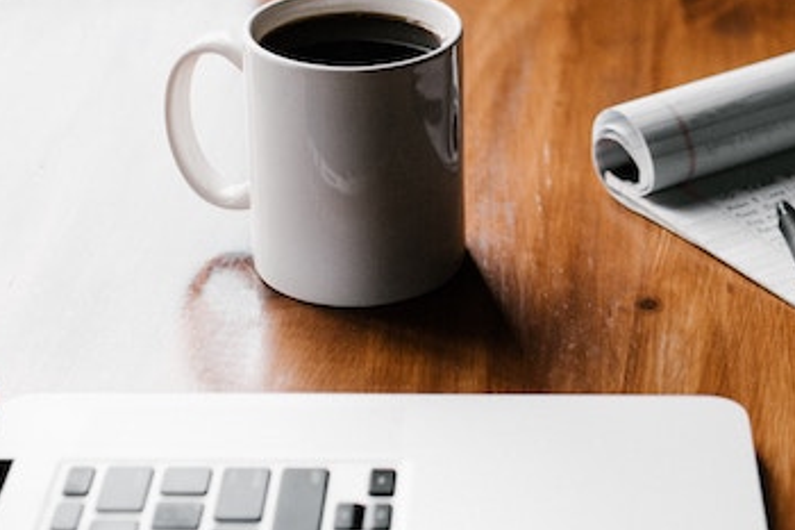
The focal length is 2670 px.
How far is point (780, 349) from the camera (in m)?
1.073
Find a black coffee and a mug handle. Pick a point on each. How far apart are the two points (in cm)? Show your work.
Black coffee: pixel (350, 39), depth ≈ 108.5 cm
Mug handle: pixel (187, 123), depth ≈ 111.4 cm
Gap across the image ≈ 7.8 cm
Depth gap = 111.4 − 108.5 = 2.9 cm
Distance = √(gap across the image² + depth gap²) = √(7.8² + 2.9²) = 8.3 cm
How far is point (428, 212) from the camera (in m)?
1.082
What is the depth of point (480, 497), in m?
0.967
